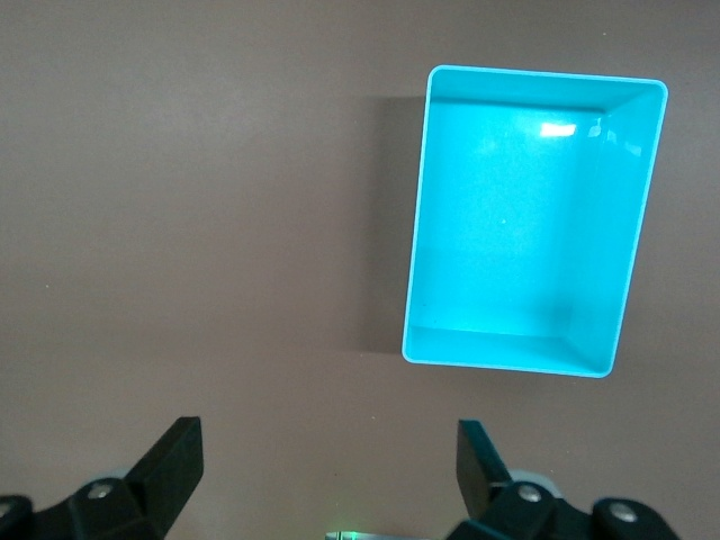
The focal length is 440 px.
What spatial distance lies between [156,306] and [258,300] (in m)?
0.14

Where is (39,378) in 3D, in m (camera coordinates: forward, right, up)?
(0.637, -0.477, -0.158)

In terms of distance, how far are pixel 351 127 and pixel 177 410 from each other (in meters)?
0.47

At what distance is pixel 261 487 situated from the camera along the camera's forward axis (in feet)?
2.16

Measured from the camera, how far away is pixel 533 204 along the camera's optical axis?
21.98 inches

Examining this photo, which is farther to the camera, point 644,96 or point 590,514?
point 644,96

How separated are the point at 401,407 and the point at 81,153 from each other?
0.55 metres

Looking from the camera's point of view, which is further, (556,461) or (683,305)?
(556,461)

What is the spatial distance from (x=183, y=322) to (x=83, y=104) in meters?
0.31

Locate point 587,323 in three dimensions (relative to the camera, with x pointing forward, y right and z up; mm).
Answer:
(537, 279, -64)

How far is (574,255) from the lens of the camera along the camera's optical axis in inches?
22.34

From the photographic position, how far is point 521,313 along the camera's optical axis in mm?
588

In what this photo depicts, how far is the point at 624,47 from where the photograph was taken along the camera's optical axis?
517mm

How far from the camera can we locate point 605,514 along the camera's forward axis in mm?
96

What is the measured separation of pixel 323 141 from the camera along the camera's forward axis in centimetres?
55.4

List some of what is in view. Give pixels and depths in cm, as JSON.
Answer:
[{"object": "robot bases", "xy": [122, 502], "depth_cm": 10.3}]

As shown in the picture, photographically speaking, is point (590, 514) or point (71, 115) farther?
point (71, 115)

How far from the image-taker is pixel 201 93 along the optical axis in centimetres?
54.8
